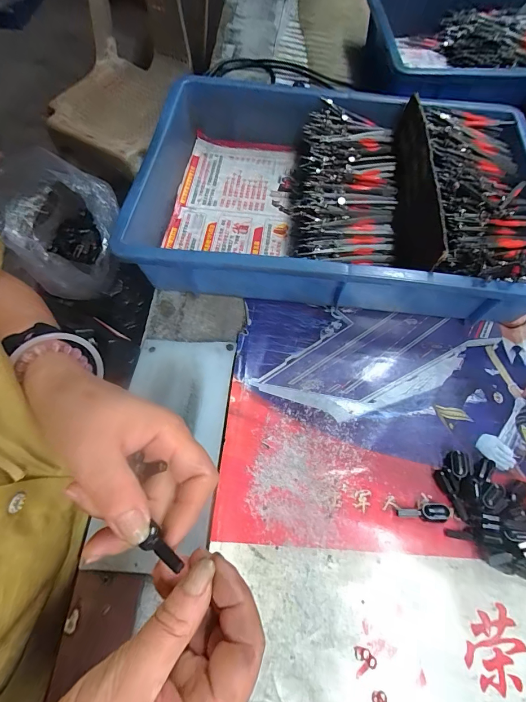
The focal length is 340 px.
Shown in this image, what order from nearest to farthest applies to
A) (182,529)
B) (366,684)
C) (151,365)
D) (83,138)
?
(182,529), (366,684), (151,365), (83,138)

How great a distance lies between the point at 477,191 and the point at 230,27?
63.3 cm

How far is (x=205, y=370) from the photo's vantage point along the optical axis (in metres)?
0.342

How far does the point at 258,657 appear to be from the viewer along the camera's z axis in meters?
0.166

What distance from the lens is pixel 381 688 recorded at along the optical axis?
246 mm

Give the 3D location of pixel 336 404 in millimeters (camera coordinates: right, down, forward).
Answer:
(73, 52, 333)

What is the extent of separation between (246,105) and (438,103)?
24.5cm

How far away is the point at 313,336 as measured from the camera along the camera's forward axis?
1.198ft

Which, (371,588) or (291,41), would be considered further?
(291,41)

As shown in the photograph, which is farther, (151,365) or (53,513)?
(151,365)

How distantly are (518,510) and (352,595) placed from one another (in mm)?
157

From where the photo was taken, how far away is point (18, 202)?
1.617ft

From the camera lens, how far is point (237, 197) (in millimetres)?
453

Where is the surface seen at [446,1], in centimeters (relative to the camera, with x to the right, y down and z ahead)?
(33.4, -63.3, 58.4)

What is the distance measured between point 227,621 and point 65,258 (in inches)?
18.21

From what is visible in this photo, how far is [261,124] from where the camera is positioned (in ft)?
1.512

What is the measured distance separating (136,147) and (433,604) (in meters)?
1.027

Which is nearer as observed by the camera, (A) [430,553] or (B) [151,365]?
(A) [430,553]

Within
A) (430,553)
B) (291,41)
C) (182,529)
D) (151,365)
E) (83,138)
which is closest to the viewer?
(182,529)

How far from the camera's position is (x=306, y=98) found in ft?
1.382

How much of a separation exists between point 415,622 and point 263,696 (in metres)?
0.122

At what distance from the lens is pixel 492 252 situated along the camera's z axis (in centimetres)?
30.0

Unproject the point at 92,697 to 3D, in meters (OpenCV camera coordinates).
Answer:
(-0.071, 0.145, 0.154)
